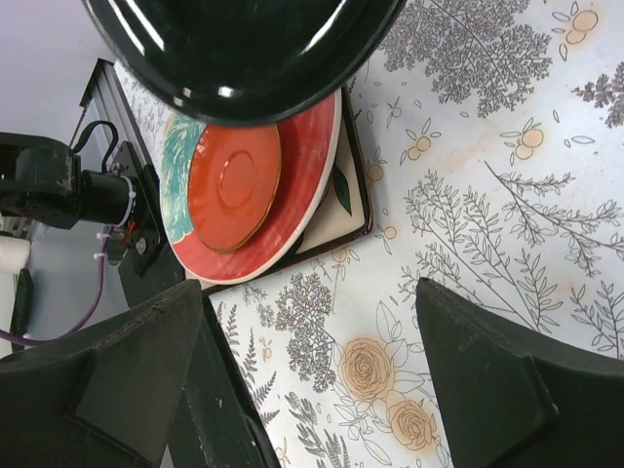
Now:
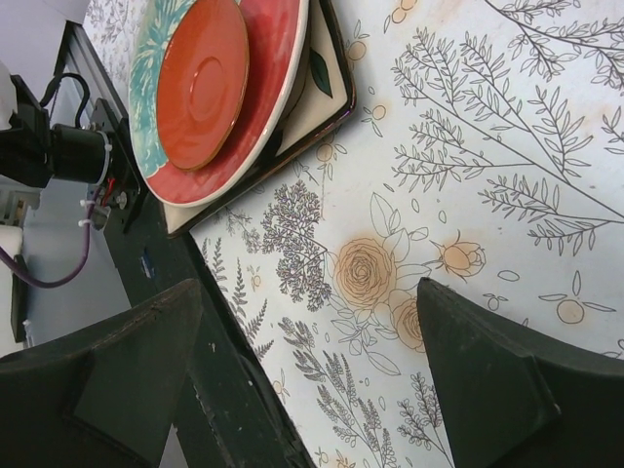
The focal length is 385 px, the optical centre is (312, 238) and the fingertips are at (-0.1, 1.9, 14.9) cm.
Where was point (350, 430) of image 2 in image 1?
out of view
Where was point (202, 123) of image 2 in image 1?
[230, 207]
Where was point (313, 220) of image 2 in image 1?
[324, 312]
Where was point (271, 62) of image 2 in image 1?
[300, 171]
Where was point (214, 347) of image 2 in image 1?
[221, 403]
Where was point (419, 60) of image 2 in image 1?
[428, 198]
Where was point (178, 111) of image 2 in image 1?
[208, 190]
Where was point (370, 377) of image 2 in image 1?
[365, 462]
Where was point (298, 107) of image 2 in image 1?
[319, 214]
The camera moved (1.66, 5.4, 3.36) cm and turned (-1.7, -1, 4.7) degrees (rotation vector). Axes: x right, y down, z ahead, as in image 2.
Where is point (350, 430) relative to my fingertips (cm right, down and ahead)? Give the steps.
Match in image 1: out of view, so can't triangulate
Depth by eye ≈ 21.4 cm
Right of the camera = (x - centre x) × depth / focal length = (350 - 312) × 21.4 / 385 = 2.1 cm
Down from the camera = (y - centre y) × depth / focal length = (430 - 238) × 21.4 / 385 = 10.7 cm
Offset = (right, down, depth) - fingertips = (2.1, 10.7, 21.4) - (-0.1, 1.9, 14.9) = (2.2, 8.8, 6.5) cm
If I closed now, would that point be between the fingertips? no
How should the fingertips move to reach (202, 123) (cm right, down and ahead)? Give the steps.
Match in image 1: (230, 207)
Lens distortion: small
Corrected for the turn = (230, 207) rotated by (1.7, 1, -4.7) degrees = (234, 202)
Parallax in y = 202 - 123 = 79 px
Pixels from centre = 202 - 238 = -36 px
Depth = (focal length × move down - pixels from centre × move ahead) / parallax = (385 × 5.4 - (-36) × 3.36) / 79 = (2079 - (-120.96)) / 79 = 2199.96 / 79 = 27.8 cm
Right of the camera = (x - centre x) × depth / focal length = (202 - 312) × 27.8 / 385 = -7.9 cm
Down from the camera = (y - centre y) × depth / focal length = (123 - 238) × 27.8 / 385 = -8.3 cm
Offset = (right, down, depth) - fingertips = (-7.9, -8.3, 27.8) - (-0.1, 1.9, 14.9) = (-7.8, -10.2, 12.9) cm
If I closed now, would that point be between the fingertips? no
